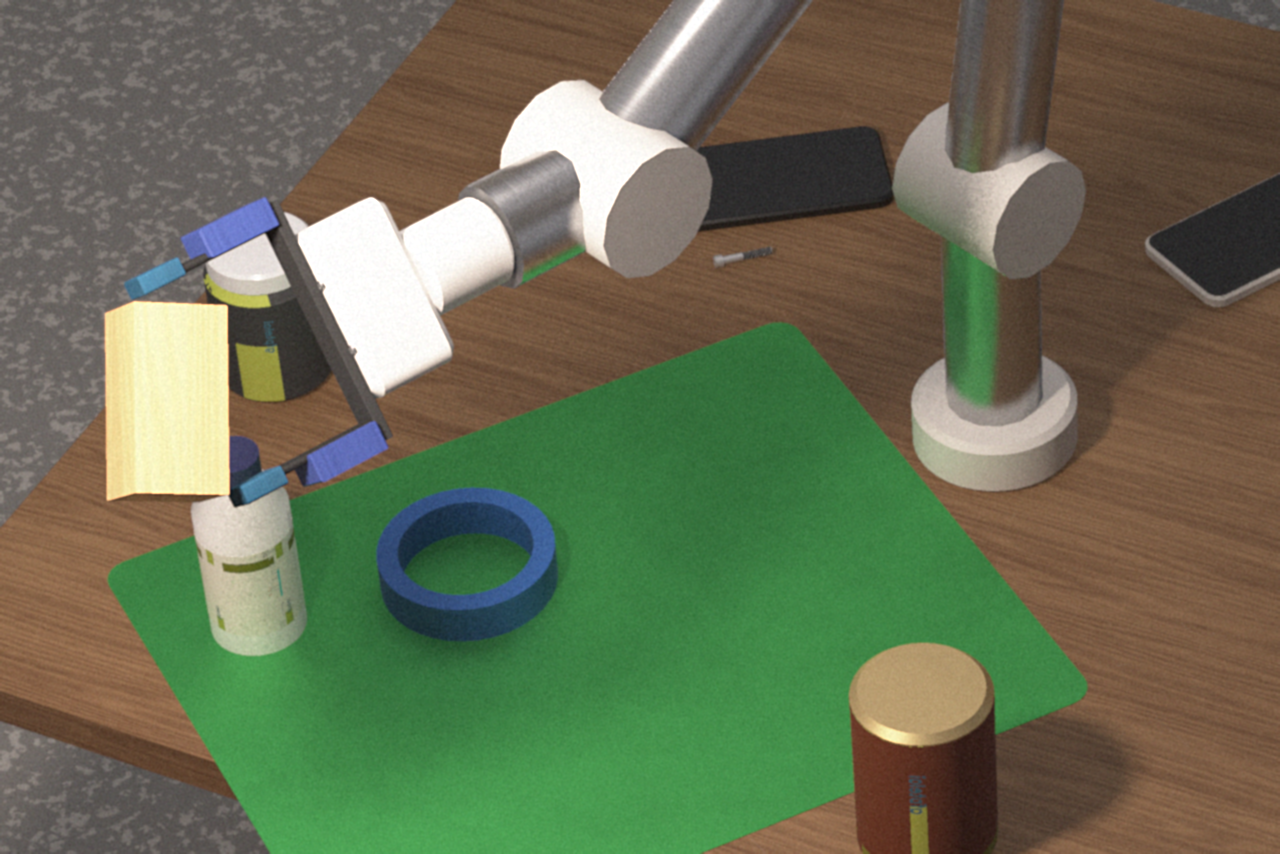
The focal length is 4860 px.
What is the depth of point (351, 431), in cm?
231.1
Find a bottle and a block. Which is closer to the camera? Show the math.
Bottle: pixel (250, 563), depth ≈ 263.8 cm
Block: pixel (167, 402), depth ≈ 226.1 cm
Depths: 226.1 < 263.8
Answer: block
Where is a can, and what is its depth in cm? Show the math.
Location: (924, 752)
Edge pixels: (852, 751), (995, 747)
Span in the image = √((995 − 852)² + (751 − 747)²) = 143 px
Real span ≈ 7.3 cm
Distance = focal length × real span ÷ span in the image = 4860 × 7.3 ÷ 143 = 248.1 cm
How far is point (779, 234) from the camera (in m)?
2.929
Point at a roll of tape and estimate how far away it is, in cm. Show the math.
Location: (471, 608)
Edge pixels: (379, 575), (555, 553)
Span in the image = √((555 − 379)² + (575 − 553)²) = 177 px
Real span ≈ 9.8 cm
Distance = focal length × real span ÷ span in the image = 4860 × 9.8 ÷ 177 = 269.1 cm
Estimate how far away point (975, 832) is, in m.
2.504
